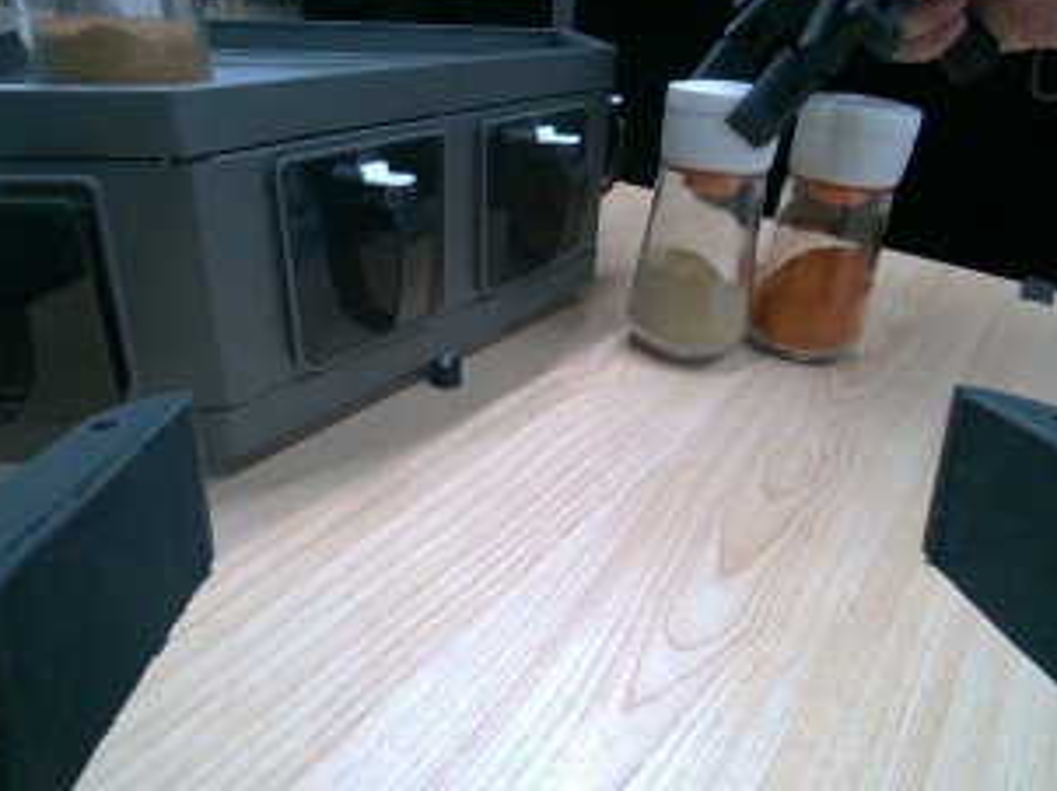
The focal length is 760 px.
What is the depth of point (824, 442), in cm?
37.9
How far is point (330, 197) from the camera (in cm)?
30.6
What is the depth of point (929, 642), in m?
0.264
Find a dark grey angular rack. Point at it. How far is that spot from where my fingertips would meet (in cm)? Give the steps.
Where the fingertips would meet: pixel (553, 423), depth ≈ 11.4 cm
Dark grey angular rack: pixel (274, 110), depth ≈ 27.6 cm
Ahead = object depth − fingertip depth = 27.6 − 11.4 = 16.2 cm
Right of the fingertips ≈ -8.7 cm
Down from the fingertips ≈ -10.3 cm
Straight-line distance = √(ahead² + right² + down²) = √(16.2² + (-8.7)² + (-10.3)²) = 21.1 cm
